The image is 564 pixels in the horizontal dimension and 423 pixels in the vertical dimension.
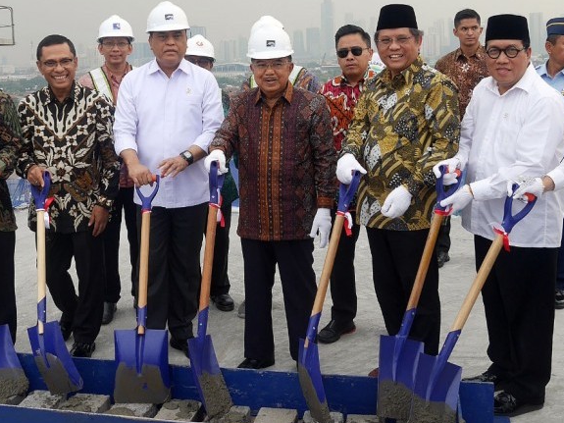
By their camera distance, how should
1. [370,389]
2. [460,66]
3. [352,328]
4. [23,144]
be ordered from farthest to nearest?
[460,66] > [352,328] > [23,144] > [370,389]

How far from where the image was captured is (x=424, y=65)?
340 cm

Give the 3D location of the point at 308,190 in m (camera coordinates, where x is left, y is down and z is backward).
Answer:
(-0.13, -0.10, -3.68)

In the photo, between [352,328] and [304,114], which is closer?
[304,114]

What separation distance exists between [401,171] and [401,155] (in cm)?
7

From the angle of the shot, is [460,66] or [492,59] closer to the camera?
[492,59]

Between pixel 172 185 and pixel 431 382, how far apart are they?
5.85 feet

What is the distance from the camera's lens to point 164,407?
10.8ft

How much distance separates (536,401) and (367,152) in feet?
4.47

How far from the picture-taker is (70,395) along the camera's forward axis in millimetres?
3423

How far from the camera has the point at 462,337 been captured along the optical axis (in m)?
4.47

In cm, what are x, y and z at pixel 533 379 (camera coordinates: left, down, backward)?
(-113, 75, -338)

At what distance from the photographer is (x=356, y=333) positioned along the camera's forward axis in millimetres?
4606

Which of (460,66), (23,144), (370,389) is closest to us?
(370,389)

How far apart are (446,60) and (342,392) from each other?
315 centimetres

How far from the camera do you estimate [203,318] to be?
3.31 metres

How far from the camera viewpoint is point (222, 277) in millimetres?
5178

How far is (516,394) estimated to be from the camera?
343cm

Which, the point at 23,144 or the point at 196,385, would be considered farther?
the point at 23,144

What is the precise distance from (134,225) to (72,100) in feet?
3.55

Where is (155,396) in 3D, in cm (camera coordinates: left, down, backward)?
(56, 83, -334)

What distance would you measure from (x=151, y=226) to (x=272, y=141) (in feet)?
2.90

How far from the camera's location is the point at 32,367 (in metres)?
3.52
